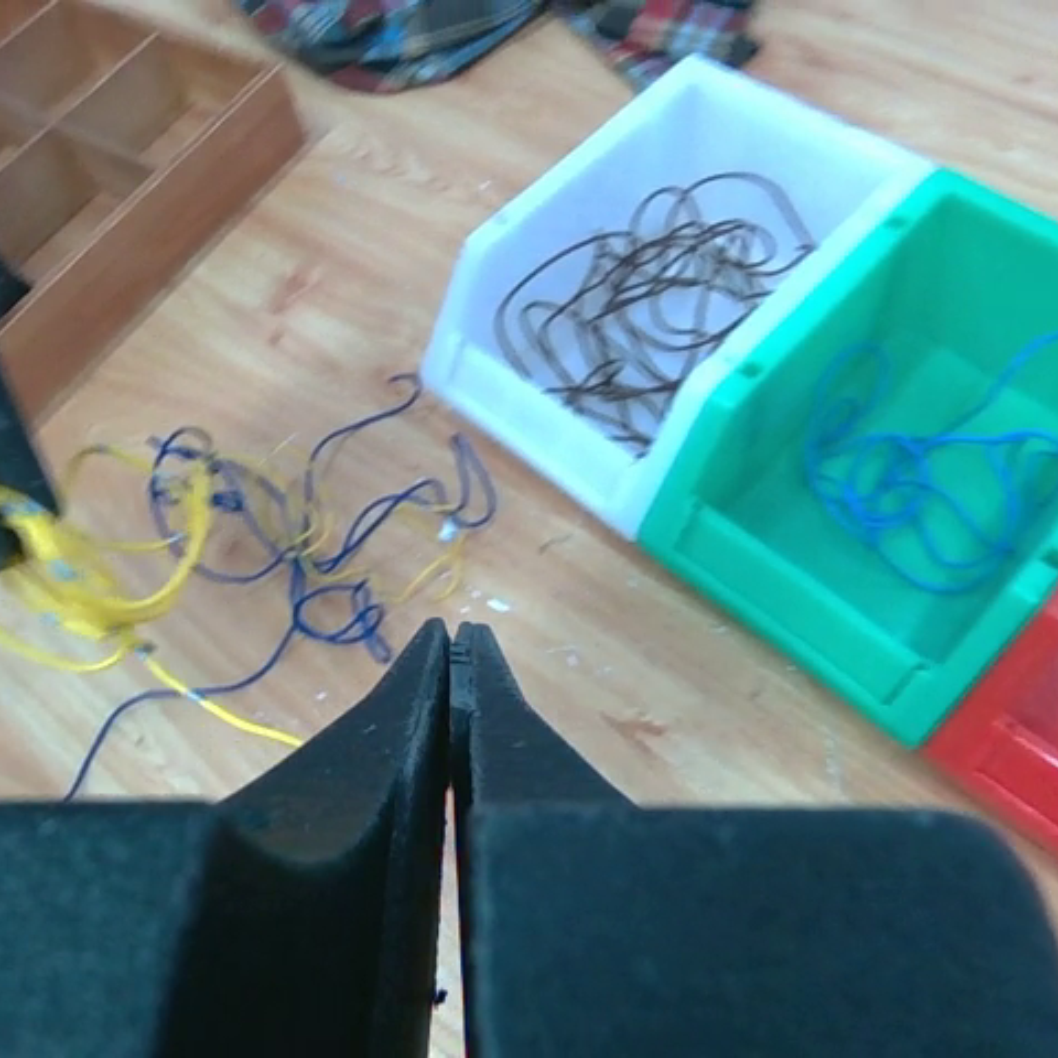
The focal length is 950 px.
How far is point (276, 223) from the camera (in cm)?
50.9
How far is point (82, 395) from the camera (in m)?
0.47
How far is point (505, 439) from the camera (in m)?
0.39
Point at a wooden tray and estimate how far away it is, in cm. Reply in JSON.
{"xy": [111, 133], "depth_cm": 52.5}
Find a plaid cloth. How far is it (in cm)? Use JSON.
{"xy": [384, 45], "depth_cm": 54.3}
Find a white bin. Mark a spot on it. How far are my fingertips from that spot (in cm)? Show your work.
Where the fingertips would meet: pixel (458, 648), depth: about 14.9 cm
White bin: pixel (708, 122), depth: about 41.3 cm
Ahead = object depth - fingertip depth = 41.3 - 14.9 = 26.4 cm
Right of the fingertips: about 9.9 cm
Down from the fingertips: about -19.5 cm
Total distance = sqrt(ahead^2 + right^2 + down^2) = sqrt(26.4^2 + 9.9^2 + (-19.5)^2) = 34.3 cm
